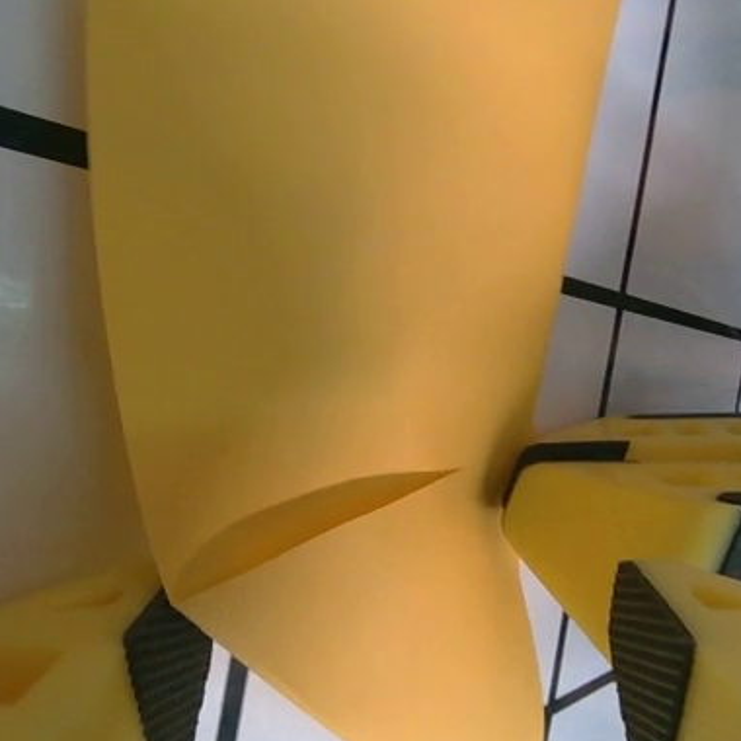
Operator: Is the paper at column 346, row 192 left or right of the gripper, and by how much? Answer in millimeters.
Robot: Left by 9 millimeters.
Operator: Compute the up-down displacement of the paper at column 346, row 192 from the gripper's pointing axis in the tool frame.
[1] down by 39 millimeters
[2] up by 39 millimeters
Robot: [2] up by 39 millimeters
